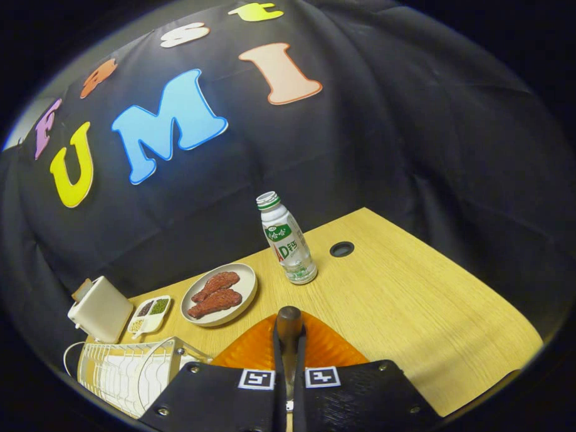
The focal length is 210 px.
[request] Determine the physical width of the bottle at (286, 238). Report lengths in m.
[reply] 0.059 m
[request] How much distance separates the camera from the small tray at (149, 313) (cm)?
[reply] 42.7 cm
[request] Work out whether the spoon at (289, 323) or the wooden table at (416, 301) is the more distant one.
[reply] The wooden table
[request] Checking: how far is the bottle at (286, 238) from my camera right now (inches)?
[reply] 13.0 in
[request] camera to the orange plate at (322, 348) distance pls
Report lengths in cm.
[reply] 9.4 cm
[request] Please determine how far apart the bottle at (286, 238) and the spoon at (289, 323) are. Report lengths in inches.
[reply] 9.1 in
